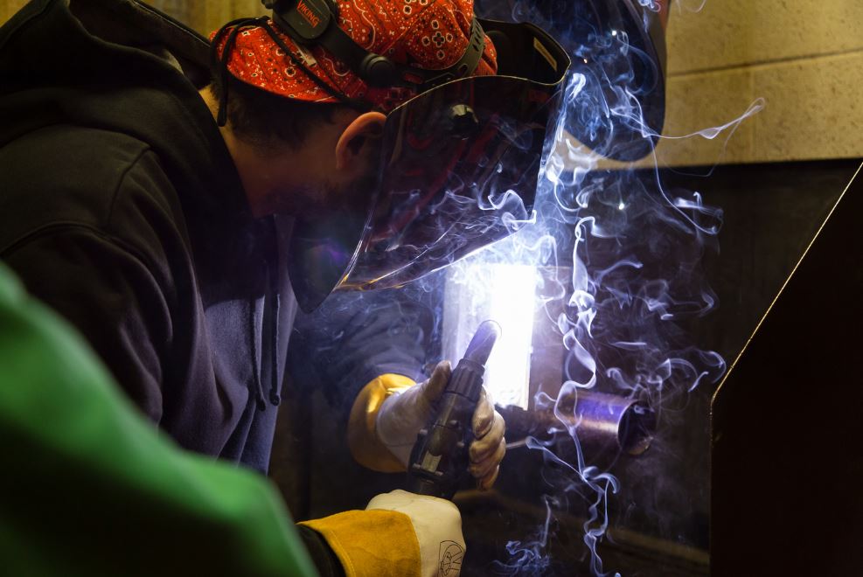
Which of these two is further from the camera: the metal workpiece at (588,422), the dark welding visor at (441,175)?
Answer:
the metal workpiece
For this image, is the tan leather welding glove at (411,413) less than 3000 mm away from the camera?
Answer:
yes
How far is the welding torch at (451,422) from where the picture was taken in mm? Roughly is fine.
Answer:
roughly 1091 mm
Does pixel (700,313) sit beyond the 1000 mm mark from the camera?
Answer:
yes
Tell me the distance from the viewpoint to pixel (30,36). Measure in mm. Roughly is fine.
Answer:
roughly 969 mm
Depth to pixel (470,238), please. Measure in mm. Roughly is fine.
Answer:
roughly 1104 mm
I want to know how far the metal workpiece at (588,422) is from the dark welding visor at (441,175). Measure in mm. Roughly is fine.
Answer:
roughly 338 mm
From the camera, how far is pixel (250,119) in mm? Roughly is fine.
Answer:
roughly 1043 mm
